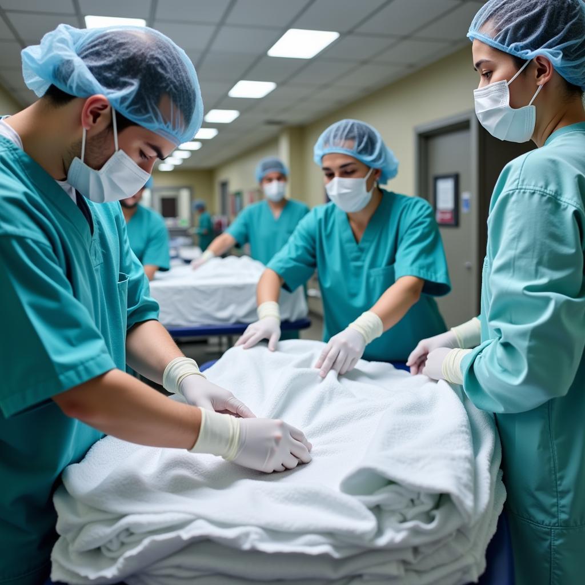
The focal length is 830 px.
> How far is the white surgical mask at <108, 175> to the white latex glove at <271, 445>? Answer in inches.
19.5 inches
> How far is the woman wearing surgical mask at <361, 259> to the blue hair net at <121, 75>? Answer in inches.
44.4 inches
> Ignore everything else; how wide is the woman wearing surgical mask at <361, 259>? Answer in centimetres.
46.2 centimetres
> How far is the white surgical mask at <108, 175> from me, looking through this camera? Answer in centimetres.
131.2 centimetres
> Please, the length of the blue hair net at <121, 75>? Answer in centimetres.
27.9 centimetres
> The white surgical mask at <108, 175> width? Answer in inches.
5.9 inches
